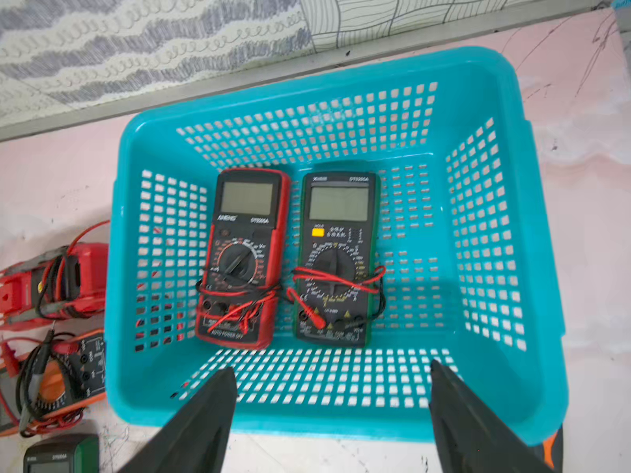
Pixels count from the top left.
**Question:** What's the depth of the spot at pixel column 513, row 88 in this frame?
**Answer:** Close to 18.3 cm.

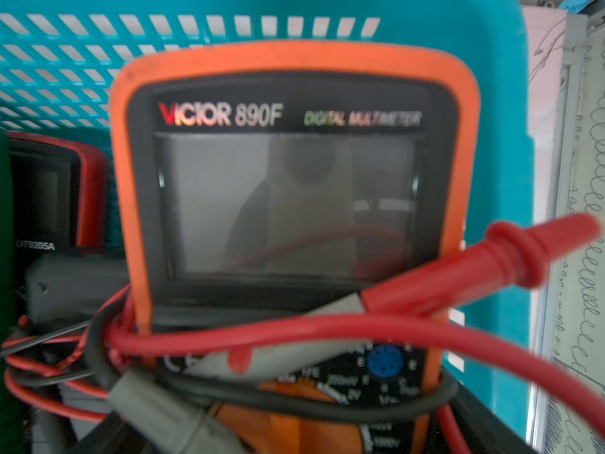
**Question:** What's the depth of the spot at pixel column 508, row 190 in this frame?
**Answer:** Close to 10.2 cm.

